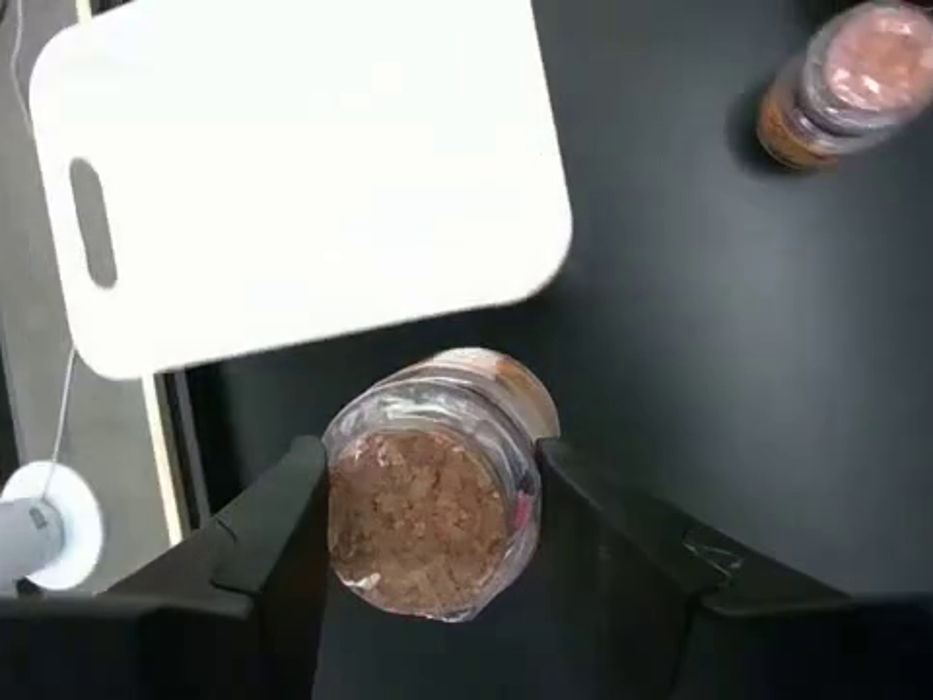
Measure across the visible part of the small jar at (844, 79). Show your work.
Real size ~ 3.8 cm
Endpoints: (809, 44), (895, 129)
Apparent size = sqrt((895 - 809)**2 + (129 - 44)**2) = 121 px
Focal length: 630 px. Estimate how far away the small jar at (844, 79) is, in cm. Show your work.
Depth = focal length * real size / apparent size = 630 * 3.8 / 121 = 19.8 cm
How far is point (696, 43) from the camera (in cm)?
24.9
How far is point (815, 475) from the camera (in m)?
0.246
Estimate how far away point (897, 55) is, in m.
0.183
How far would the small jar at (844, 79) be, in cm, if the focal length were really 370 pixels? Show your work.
Depth = focal length * real size / apparent size = 370 * 3.8 / 121 = 11.6 cm
